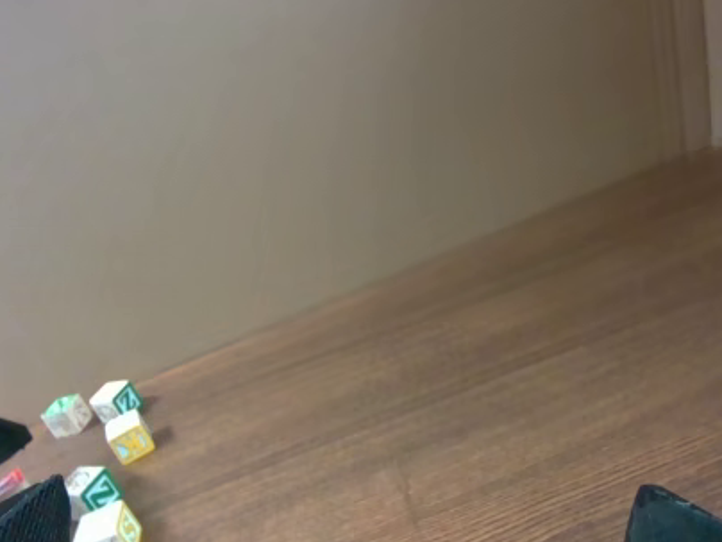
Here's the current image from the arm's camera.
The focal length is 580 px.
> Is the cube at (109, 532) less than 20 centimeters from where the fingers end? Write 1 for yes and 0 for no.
0
